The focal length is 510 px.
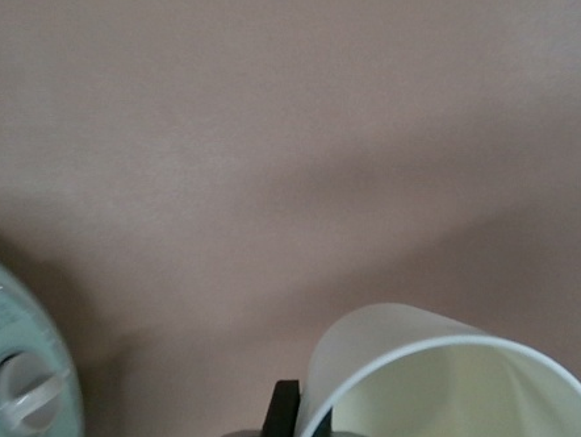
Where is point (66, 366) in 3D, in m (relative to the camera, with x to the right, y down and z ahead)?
(-0.124, 0.082, 0.290)

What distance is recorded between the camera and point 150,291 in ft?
1.08

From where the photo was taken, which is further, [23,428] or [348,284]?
[348,284]

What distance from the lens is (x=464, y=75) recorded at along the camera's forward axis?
31.6 cm

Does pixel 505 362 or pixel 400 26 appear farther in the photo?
pixel 400 26

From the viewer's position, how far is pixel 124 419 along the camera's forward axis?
337mm

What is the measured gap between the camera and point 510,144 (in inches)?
12.57

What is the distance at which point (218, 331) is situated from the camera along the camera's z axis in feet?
1.09

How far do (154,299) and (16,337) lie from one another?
3.39 inches

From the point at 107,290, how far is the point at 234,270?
8.1 cm

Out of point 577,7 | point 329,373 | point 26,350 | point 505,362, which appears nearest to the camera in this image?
point 329,373

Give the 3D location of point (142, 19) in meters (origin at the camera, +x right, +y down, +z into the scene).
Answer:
(-0.088, -0.119, 0.316)

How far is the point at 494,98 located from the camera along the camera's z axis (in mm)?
317

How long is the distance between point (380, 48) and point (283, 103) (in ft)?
0.23

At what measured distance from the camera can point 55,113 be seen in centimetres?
32.1

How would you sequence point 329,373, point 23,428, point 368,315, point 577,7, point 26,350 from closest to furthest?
point 329,373, point 368,315, point 23,428, point 26,350, point 577,7

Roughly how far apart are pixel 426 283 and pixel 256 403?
13.7cm

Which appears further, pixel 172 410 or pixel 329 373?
pixel 172 410

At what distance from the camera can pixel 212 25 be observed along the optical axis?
12.43 inches

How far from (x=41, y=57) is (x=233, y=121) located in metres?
0.12

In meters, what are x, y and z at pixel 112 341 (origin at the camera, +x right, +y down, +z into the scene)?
(-0.113, 0.079, 0.332)

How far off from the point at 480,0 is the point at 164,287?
0.27m

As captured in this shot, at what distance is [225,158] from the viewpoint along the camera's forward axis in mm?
322
